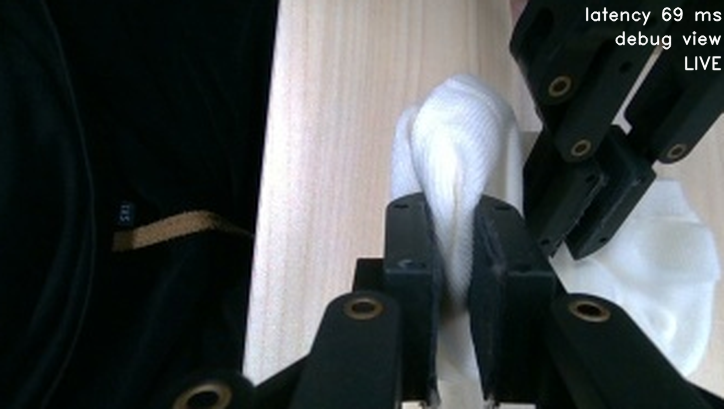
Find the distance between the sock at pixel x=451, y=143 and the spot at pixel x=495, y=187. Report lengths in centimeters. ~1.4 centimetres
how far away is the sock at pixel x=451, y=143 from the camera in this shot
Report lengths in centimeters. ~9.3 centimetres
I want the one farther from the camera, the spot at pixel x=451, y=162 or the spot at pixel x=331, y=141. the spot at pixel x=331, y=141
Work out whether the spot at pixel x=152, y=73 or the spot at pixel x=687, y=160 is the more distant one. the spot at pixel x=152, y=73
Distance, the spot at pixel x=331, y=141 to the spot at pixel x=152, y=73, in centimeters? ~15.9 centimetres
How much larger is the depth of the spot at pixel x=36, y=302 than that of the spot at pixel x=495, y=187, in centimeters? ~13.7 centimetres
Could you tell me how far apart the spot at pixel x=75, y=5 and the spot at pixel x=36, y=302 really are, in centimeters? ~17.1 centimetres
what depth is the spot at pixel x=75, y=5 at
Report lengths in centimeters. ~28.8 centimetres
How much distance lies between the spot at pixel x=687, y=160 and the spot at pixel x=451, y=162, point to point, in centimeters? ~15.3 centimetres
